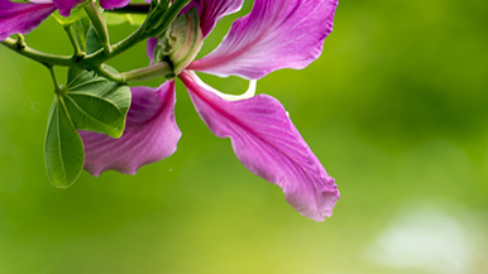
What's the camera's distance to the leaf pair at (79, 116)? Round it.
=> 11 inches
